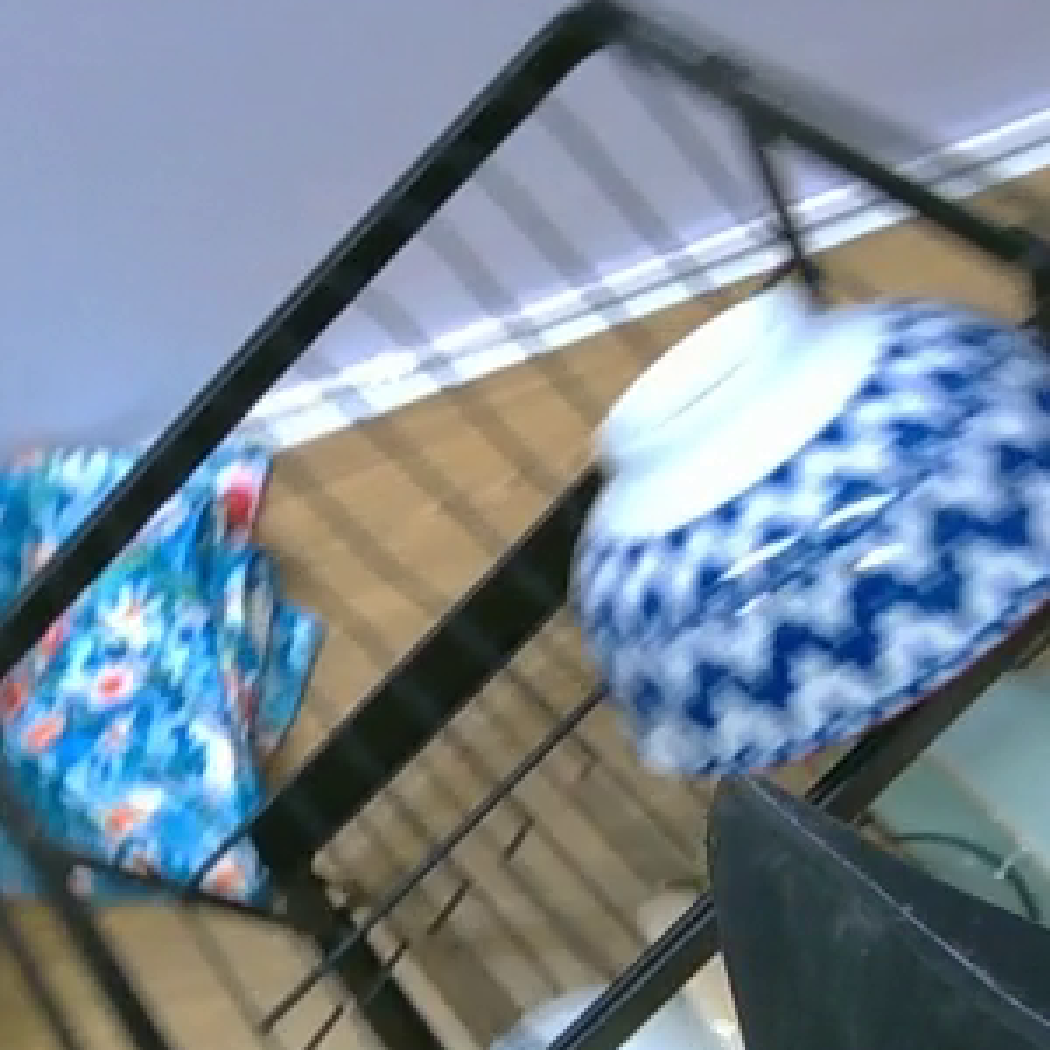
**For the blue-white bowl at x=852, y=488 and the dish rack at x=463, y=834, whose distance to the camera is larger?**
That's the dish rack.

